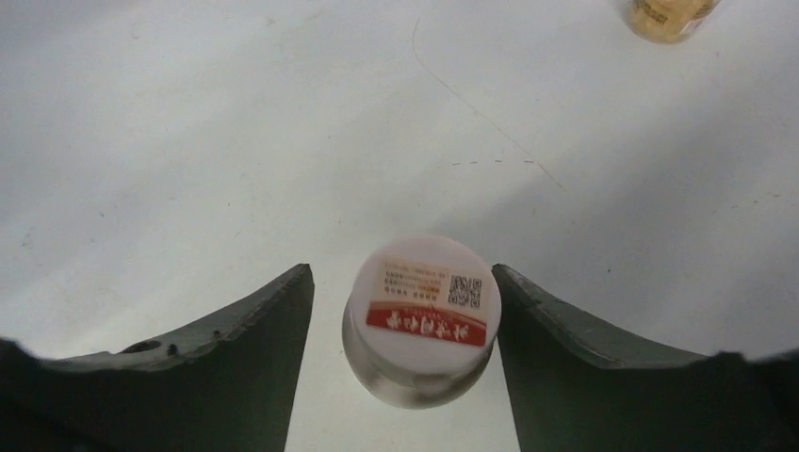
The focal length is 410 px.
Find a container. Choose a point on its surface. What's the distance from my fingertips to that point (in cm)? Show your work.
Where the fingertips would meet: at (401, 274), depth ~ 14.9 cm
Container: at (423, 311), depth ~ 10.2 cm
Forward = object depth - fingertip depth = 10.2 - 14.9 = -4.7 cm
Right of the fingertips ~ 0.6 cm
Down from the fingertips ~ 0.4 cm
Distance = sqrt(forward**2 + right**2 + down**2) = sqrt((-4.7)**2 + 0.6**2 + 0.4**2) = 4.8 cm
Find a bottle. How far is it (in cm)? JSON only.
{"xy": [664, 19], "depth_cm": 28.7}
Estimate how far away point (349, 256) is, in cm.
22.1
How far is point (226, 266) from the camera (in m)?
0.215
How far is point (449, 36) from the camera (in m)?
0.293
